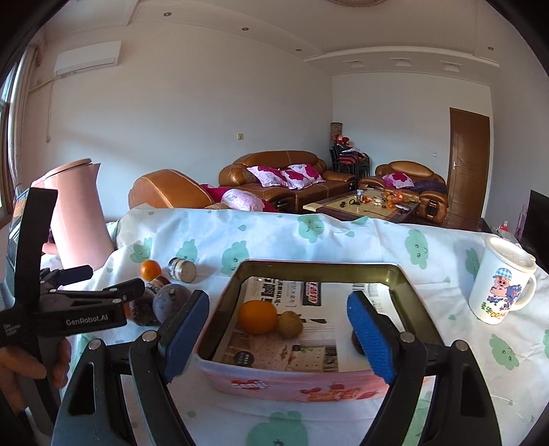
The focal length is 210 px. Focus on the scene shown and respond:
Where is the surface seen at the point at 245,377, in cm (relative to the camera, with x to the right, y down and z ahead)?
(-2.2, 9.6, 12.0)

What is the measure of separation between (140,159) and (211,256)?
7.259 ft

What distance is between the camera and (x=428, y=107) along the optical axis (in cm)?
268.6

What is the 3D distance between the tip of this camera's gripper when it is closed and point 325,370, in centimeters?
9.6

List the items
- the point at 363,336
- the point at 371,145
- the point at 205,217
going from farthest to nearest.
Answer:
the point at 371,145 → the point at 205,217 → the point at 363,336

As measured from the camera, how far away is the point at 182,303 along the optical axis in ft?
0.644

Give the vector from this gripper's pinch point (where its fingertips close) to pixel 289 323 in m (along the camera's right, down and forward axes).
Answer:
(0.011, 0.047, 0.060)

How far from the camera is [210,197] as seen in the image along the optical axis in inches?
48.46

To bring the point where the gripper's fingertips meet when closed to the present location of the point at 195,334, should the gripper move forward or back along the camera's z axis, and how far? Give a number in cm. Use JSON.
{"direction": "back", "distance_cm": 4.2}

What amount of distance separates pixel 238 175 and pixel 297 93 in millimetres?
2168

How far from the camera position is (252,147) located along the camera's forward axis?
114.02 inches

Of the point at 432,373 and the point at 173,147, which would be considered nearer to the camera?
the point at 432,373

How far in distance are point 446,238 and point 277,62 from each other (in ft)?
12.405

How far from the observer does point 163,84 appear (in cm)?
167.8

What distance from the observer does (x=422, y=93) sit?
2.645m

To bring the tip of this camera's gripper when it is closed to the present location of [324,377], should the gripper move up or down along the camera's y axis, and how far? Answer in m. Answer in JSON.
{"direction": "down", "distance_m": 0.055}

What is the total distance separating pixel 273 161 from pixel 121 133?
6.759 feet

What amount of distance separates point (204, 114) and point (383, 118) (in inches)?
133.89

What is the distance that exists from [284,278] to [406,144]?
434.0 centimetres

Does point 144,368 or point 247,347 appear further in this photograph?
point 247,347

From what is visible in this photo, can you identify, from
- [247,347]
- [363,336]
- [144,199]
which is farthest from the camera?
[144,199]

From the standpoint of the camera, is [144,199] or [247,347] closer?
[247,347]

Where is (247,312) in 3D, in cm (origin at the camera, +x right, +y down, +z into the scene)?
(-2.9, 7.4, 19.5)

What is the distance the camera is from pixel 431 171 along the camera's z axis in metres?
2.868

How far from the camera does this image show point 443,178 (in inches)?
108.97

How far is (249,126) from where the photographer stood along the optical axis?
9.008 ft

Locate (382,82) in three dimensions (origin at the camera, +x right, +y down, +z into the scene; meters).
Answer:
(2.166, -3.187, 3.079)
